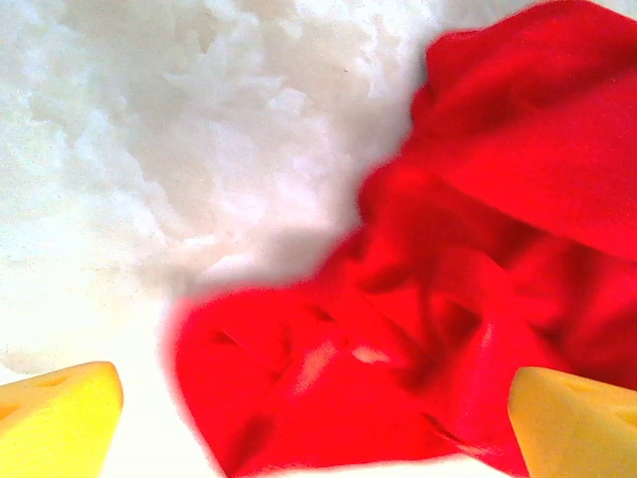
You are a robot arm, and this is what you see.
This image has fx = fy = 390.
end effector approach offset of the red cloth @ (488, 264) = 8.2 cm
